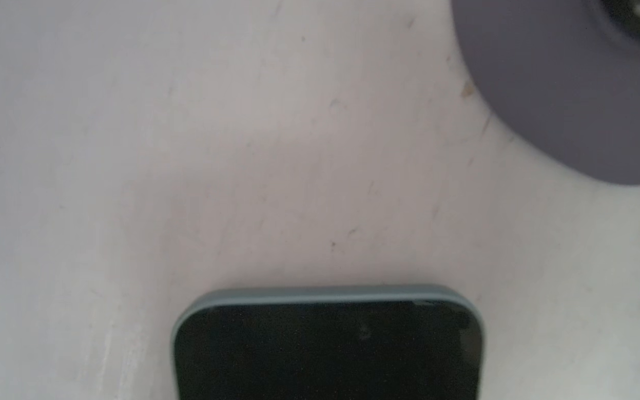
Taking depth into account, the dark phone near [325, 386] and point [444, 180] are 2 inches apart.
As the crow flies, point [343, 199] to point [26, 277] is 3 inches.
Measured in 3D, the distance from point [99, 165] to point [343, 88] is 2 inches.
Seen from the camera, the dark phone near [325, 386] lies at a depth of 3 inches.
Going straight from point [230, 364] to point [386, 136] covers 2 inches.
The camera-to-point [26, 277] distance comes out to 3 inches.
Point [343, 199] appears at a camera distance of 3 inches.
